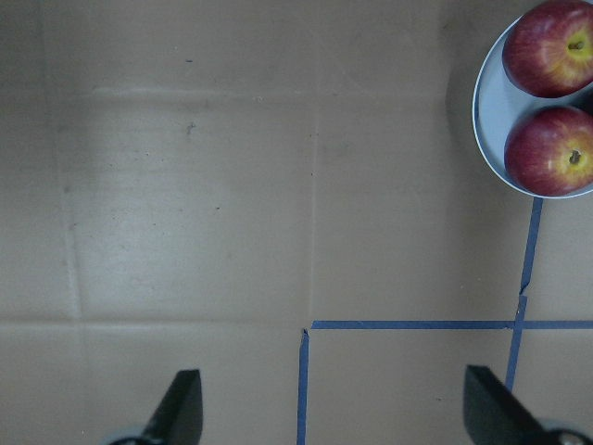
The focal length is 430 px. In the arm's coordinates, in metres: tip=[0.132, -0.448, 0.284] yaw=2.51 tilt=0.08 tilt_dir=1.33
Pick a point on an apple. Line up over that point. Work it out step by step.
Apple: at (548, 147)
Spot straight below the gripper: (303, 230)
Gap right in the image ≈ 0.207 m
Gap up in the image ≈ 0.080 m
Image right, in the arm's axes = (cos(yaw), sin(yaw)) = (cos(2.51), sin(2.51)) = (-0.807, 0.590)
Image up, in the arm's axes = (-sin(yaw), cos(yaw)) = (-0.590, -0.807)
Move = gap right · image right + gap up · image up = 0.207 · (-0.807, 0.590) + 0.080 · (-0.590, -0.807) = (-0.214, 0.058) m
New position = tip + move = (0.132, -0.448) + (-0.214, 0.058) = (-0.082, -0.390) m
Distance to move = √((-0.214)² + 0.058²) = 0.222 m
Lined up already (within 0.02 m)? 0.222 ≥ 0.02, so no
